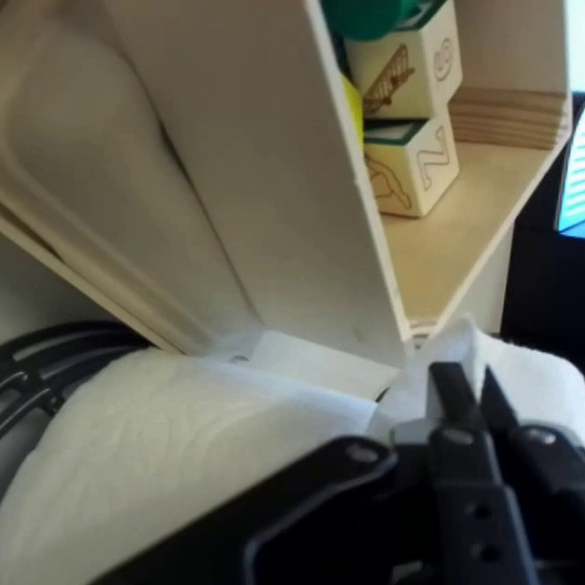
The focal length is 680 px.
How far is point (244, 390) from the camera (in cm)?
21.9
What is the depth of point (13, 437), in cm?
25.0
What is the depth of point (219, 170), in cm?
18.8
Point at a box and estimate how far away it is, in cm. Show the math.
Pixel: (404, 66)
Edges: (351, 68), (459, 55)
Size in the image = sqrt((459 - 351)**2 + (68 - 55)**2) = 109 px
True size ~ 3.9 cm
Depth = focal length * true size / size in the image = 680 * 3.9 / 109 = 24.3 cm
